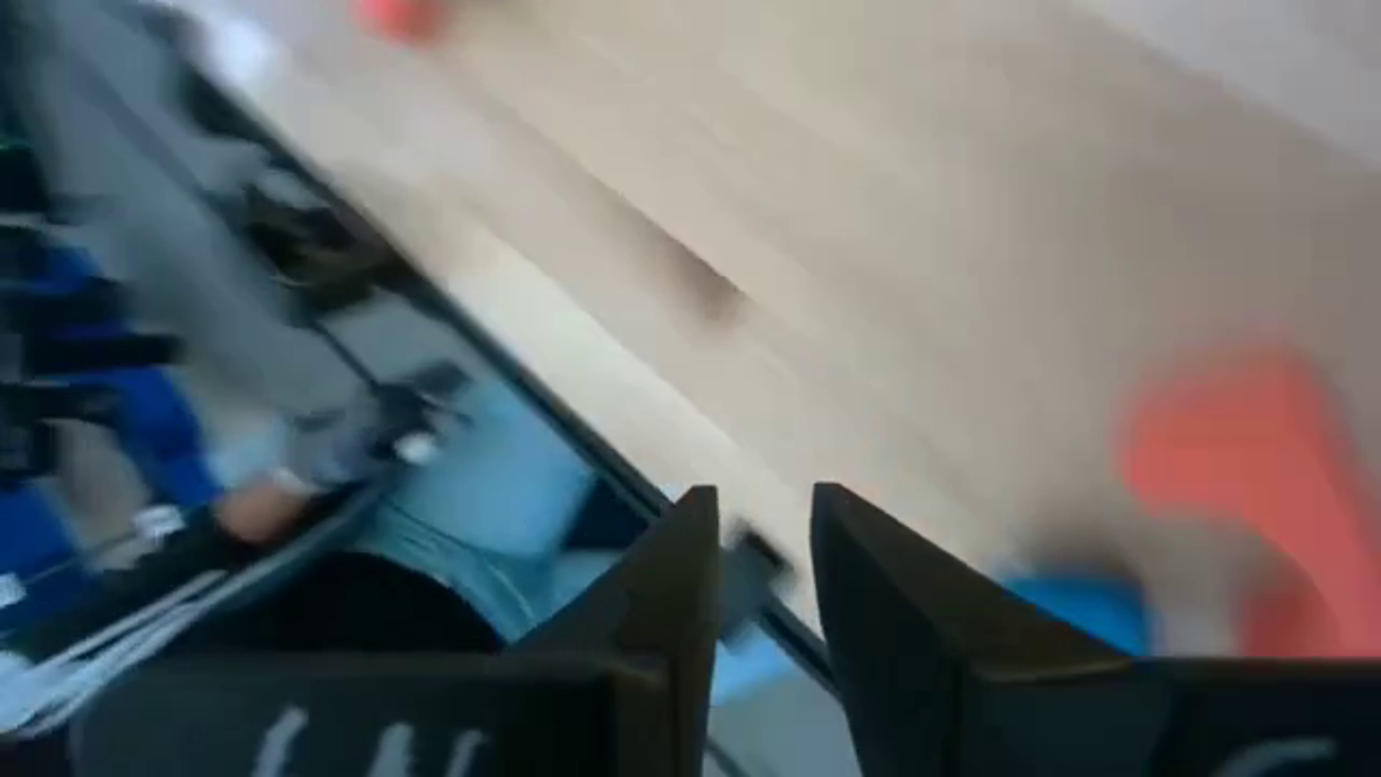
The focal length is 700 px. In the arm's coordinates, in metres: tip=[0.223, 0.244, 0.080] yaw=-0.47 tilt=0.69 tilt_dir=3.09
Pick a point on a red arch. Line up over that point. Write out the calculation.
Red arch: at (1241, 465)
Spot straight below the gripper: (956, 303)
Gap right in the picture ≈ 0.064 m
Gap up in the picture ≈ -0.016 m
Picture right, in the arm's axes = (cos(yaw), sin(yaw)) = (cos(-0.47), sin(-0.47)) = (0.892, -0.453)
Picture up, in the arm's axes = (-sin(yaw), cos(yaw)) = (0.453, 0.892)
Move = gap right × picture right + gap up × picture up = 0.064 × (0.892, -0.453) + (-0.016) × (0.453, 0.892) = (0.050, -0.043) m
Target = tip + move = (0.223, 0.244) + (0.050, -0.043) = (0.273, 0.201) m
Distance to move = √(0.050² + (-0.043)²) = 0.066 m
Lined up already (within 0.02 m)? 0.066 ≥ 0.02, so no
